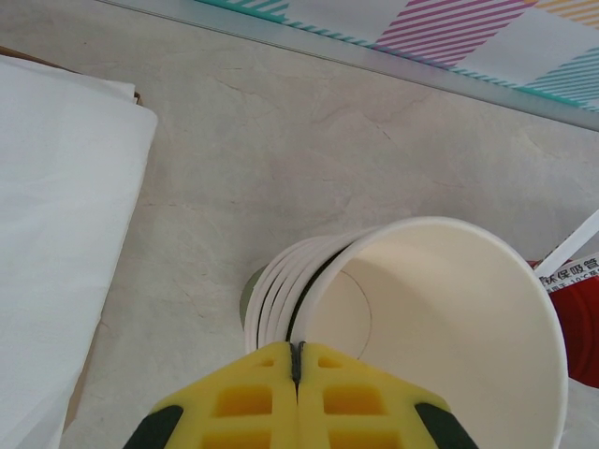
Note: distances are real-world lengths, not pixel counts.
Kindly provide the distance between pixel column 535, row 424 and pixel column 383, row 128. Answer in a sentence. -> Pixel column 535, row 424 and pixel column 383, row 128 are 257 millimeters apart.
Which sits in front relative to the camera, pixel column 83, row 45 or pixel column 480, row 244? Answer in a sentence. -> Comparing how far pixel column 83, row 45 and pixel column 480, row 244 are from the camera, the nearer is pixel column 480, row 244.
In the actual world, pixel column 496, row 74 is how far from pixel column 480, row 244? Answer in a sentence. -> A string stretched from pixel column 496, row 74 to pixel column 480, row 244 would measure 334 millimeters.
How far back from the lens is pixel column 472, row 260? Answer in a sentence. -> Pixel column 472, row 260 has a depth from the camera of 122 millimeters.
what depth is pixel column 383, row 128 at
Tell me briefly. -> The depth at pixel column 383, row 128 is 322 millimeters.
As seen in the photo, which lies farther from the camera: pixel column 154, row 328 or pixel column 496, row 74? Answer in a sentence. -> Looking at pixel column 154, row 328 and pixel column 496, row 74, the one further back is pixel column 496, row 74.
